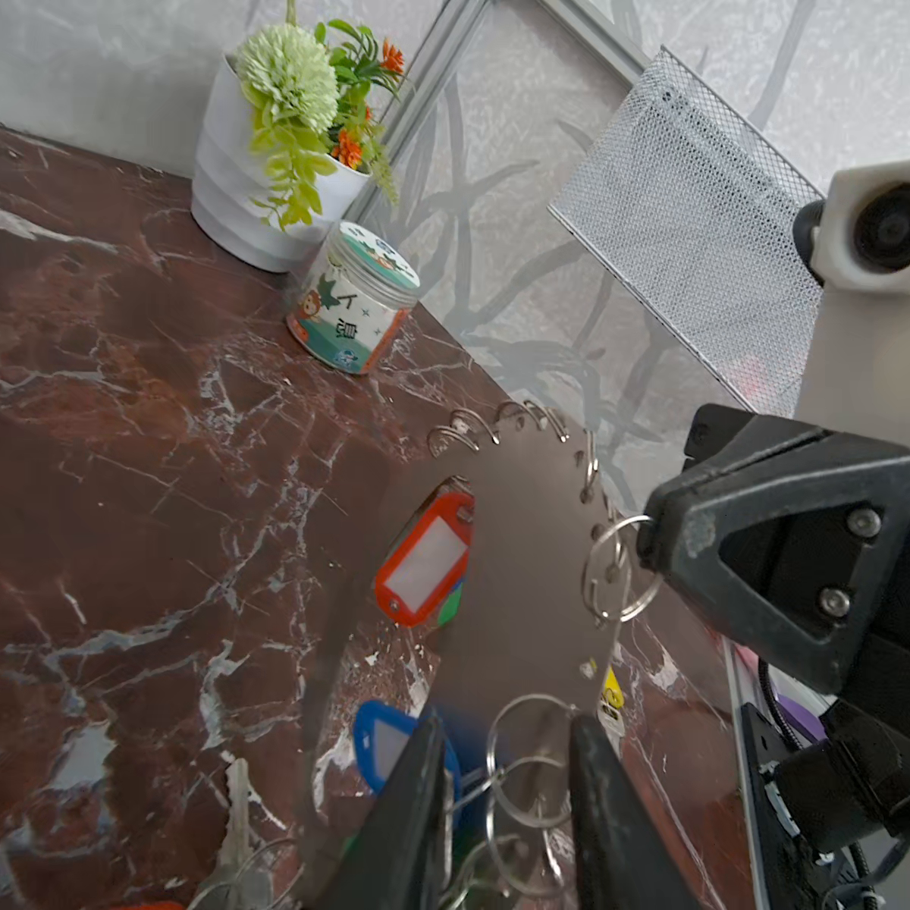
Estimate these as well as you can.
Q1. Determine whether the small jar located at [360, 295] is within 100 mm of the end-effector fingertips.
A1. Nope

